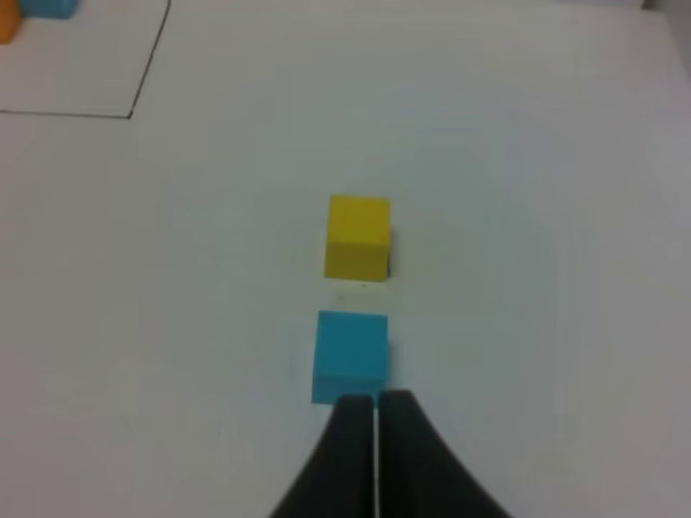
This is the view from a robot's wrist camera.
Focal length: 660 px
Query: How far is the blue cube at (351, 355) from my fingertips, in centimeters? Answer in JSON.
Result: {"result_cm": 23.6}
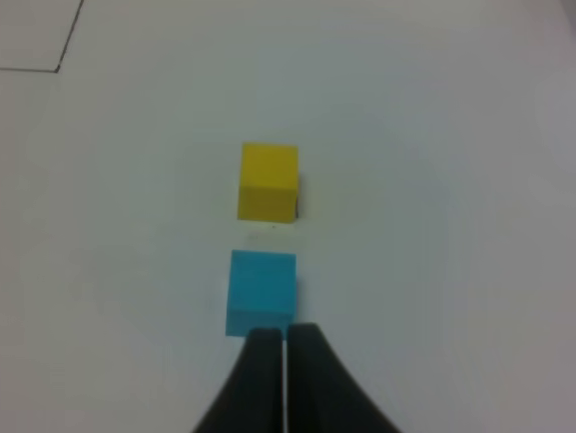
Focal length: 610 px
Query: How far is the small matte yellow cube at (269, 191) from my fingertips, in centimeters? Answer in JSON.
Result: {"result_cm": 28.8}
